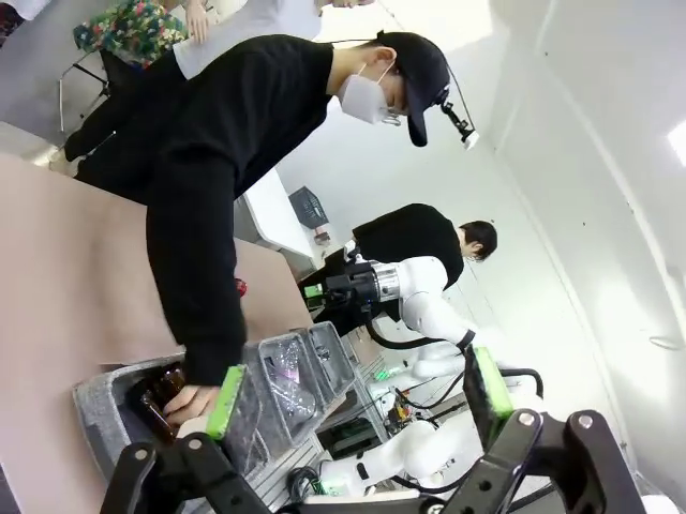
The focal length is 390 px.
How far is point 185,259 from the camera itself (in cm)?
45.8

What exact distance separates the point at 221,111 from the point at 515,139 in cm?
300.7

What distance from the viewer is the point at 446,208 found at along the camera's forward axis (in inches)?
141.27

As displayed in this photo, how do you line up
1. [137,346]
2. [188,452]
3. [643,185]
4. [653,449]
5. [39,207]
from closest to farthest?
1. [188,452]
2. [39,207]
3. [137,346]
4. [643,185]
5. [653,449]

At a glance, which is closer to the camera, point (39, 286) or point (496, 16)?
point (39, 286)

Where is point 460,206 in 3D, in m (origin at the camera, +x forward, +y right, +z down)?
(3.561, 1.115, -0.539)

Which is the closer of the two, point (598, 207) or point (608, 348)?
point (598, 207)

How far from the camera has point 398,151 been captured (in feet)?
11.208

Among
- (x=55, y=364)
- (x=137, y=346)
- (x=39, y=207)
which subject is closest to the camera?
(x=55, y=364)

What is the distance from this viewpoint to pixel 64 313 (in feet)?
1.409

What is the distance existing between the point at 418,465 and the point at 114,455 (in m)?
0.893

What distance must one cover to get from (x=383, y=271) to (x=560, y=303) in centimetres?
316.9

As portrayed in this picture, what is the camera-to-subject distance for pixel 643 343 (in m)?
2.232

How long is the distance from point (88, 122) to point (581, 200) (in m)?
2.959

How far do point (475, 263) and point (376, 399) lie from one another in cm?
185.5

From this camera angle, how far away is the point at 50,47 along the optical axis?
1.294m

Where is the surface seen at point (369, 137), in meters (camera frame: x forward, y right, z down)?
(3.112, 0.217, -1.039)

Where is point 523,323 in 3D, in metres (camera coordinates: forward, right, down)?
(3.411, 1.722, 0.585)

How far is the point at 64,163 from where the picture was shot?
4.771 ft

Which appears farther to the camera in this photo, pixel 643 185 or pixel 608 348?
pixel 608 348

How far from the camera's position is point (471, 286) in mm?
3512

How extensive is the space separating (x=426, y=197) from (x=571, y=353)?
2130 mm

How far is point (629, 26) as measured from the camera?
41.73 inches
